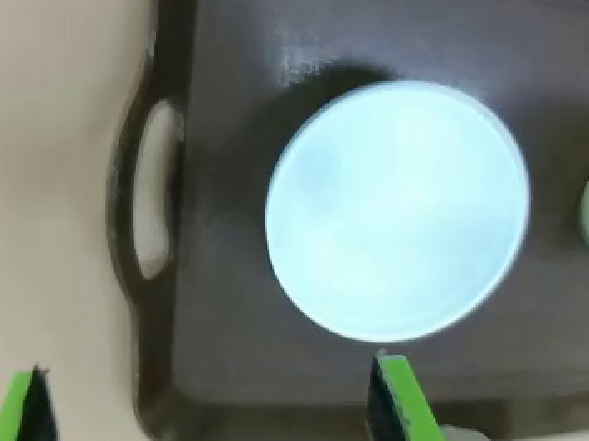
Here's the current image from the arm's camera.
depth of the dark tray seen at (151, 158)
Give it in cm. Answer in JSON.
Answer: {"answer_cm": 26.9}
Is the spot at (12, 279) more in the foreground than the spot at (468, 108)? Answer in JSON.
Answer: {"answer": false}
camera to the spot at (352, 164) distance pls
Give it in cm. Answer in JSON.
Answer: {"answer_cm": 24.1}
